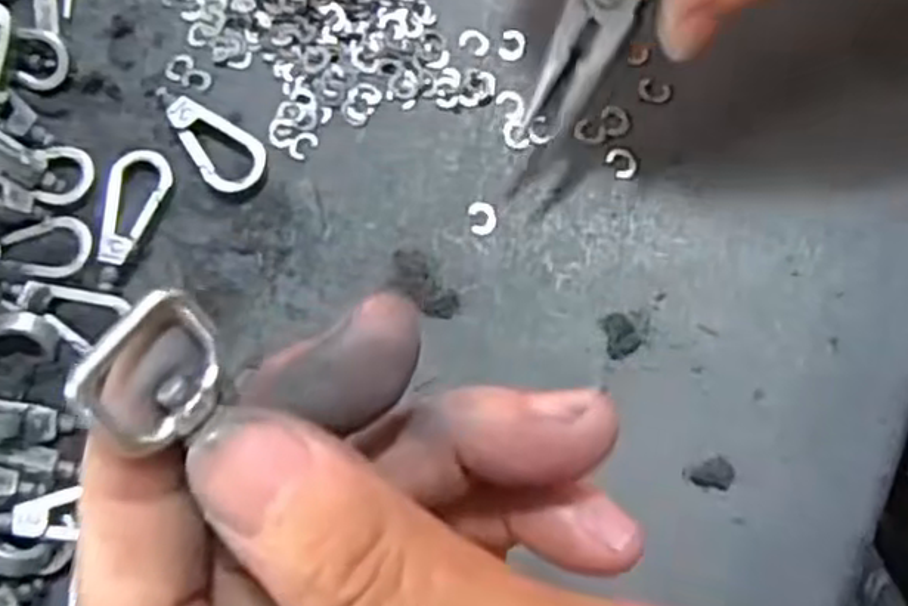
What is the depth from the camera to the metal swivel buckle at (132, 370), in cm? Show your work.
Edges: (87, 428), (204, 311)
Real size parallel to the image plane ≈ 2.2 cm
Size in the image = √((204 - 87)² + (428 - 311)²) = 165 px
Focal length ≈ 950 px
Depth = focal length · real size / size in the image = 950 · 2.2 / 165 = 12.7 cm
